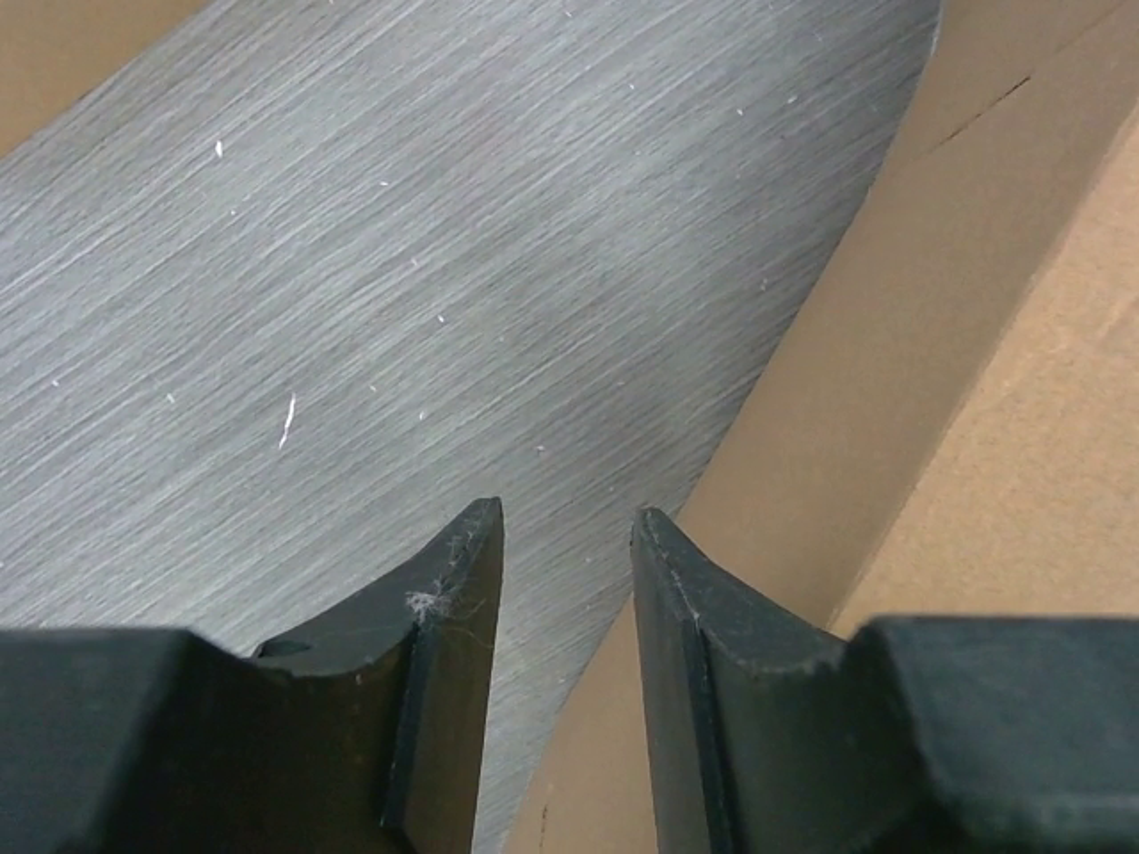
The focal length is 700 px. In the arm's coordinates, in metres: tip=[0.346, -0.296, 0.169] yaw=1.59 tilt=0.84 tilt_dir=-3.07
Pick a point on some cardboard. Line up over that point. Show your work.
Cardboard: pixel (993, 374)
Where the gripper would land: (586, 455)
Gap right in the picture ≈ 0.079 m
Gap up in the picture ≈ 0.028 m
Picture right, in the arm's axes = (cos(yaw), sin(yaw)) = (cos(1.59), sin(1.59)) = (-0.019, 1.000)
Picture up, in the arm's axes = (-sin(yaw), cos(yaw)) = (-1.000, -0.019)
Move = gap right × picture right + gap up × picture up = 0.079 × (-0.019, 1.000) + 0.028 × (-1.000, -0.019) = (-0.030, 0.078) m
Goal = tip + move = (0.346, -0.296) + (-0.030, 0.078) = (0.316, -0.218) m
Distance to move = √((-0.030)² + 0.078²) = 0.084 m
Lined up before moving (within 0.02 m)? 0.084 ≥ 0.02, so no
